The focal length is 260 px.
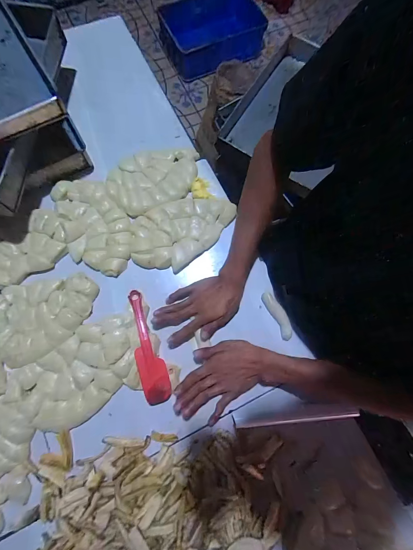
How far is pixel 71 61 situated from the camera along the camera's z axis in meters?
0.637

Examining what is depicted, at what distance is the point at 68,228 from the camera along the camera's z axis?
1.715ft

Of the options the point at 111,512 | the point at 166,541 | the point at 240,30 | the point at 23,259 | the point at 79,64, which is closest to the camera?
the point at 166,541

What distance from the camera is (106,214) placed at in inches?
21.07

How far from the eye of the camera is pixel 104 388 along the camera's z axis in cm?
45.7

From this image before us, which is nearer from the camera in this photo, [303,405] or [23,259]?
[303,405]

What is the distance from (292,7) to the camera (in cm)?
182.7

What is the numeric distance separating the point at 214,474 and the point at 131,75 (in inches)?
37.58

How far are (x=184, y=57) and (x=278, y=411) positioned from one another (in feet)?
7.901

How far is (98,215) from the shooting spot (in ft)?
1.756

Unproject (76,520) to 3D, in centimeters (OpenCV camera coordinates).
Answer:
(-19.6, 37.0, 39.0)

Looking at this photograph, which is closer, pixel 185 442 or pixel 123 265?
pixel 185 442

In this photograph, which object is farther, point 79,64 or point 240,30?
point 240,30

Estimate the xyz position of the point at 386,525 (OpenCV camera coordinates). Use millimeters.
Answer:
(285, 397, 412)

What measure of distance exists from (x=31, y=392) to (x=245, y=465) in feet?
1.272

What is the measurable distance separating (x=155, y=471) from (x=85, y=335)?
257 millimetres

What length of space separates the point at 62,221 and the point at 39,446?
1.327ft

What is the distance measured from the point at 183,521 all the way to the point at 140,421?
0.150m

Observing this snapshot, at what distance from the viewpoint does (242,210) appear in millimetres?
469

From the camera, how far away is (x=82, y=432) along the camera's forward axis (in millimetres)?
444

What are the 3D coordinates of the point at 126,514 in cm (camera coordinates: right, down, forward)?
(-12.2, 36.5, 39.5)

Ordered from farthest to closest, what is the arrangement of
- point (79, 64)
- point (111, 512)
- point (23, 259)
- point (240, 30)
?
point (240, 30) > point (79, 64) > point (23, 259) > point (111, 512)

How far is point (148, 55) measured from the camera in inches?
70.05
